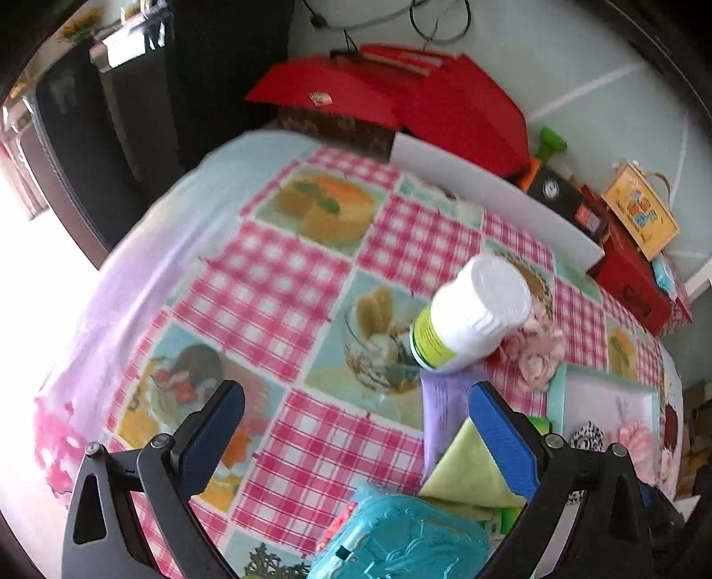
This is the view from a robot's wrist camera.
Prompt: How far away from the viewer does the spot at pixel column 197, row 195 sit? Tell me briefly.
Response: I'd estimate 26.5 centimetres.

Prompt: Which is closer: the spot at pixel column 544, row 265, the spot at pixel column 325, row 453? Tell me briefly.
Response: That would be the spot at pixel column 325, row 453.

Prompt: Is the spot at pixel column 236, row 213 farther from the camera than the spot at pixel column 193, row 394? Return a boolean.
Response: true

